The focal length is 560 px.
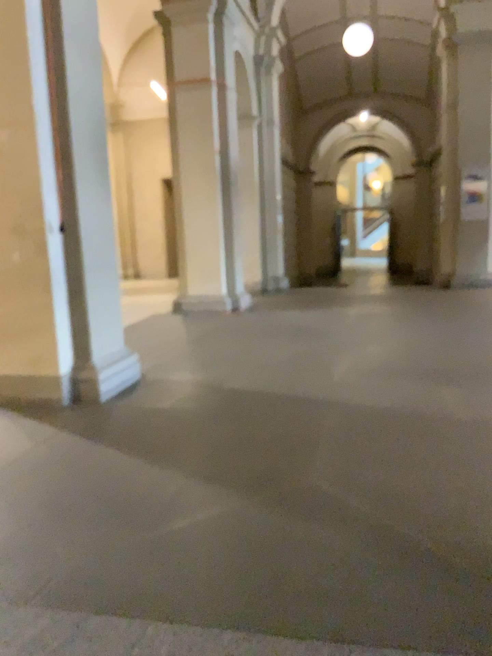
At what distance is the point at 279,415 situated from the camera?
3.48 m

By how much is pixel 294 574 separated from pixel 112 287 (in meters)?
2.83

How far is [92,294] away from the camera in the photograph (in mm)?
4043

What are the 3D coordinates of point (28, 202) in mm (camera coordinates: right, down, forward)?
(-1468, -801, 3770)

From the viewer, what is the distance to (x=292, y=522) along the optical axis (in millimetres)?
2203

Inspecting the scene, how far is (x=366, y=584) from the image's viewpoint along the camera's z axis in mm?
1805

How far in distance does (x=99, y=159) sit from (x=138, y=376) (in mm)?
1695

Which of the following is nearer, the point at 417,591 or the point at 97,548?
the point at 417,591

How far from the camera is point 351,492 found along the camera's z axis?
2.44m

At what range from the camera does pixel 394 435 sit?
10.1ft

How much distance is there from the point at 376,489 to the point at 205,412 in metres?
1.42

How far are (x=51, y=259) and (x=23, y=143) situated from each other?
785 millimetres

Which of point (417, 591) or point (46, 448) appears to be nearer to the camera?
point (417, 591)

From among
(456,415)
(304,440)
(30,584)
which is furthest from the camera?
(456,415)

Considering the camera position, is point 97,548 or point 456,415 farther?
point 456,415

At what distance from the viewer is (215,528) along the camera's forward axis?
2.19 meters

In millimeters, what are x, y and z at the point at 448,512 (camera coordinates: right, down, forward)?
(817, 770, 2236)

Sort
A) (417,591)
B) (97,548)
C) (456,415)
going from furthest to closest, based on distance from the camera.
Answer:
1. (456,415)
2. (97,548)
3. (417,591)

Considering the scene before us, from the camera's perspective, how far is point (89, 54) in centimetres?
391

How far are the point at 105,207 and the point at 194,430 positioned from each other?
6.14 ft

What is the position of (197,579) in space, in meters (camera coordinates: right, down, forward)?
(-0.16, 0.87, 1.87)

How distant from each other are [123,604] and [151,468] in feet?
3.39

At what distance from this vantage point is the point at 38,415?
370 centimetres
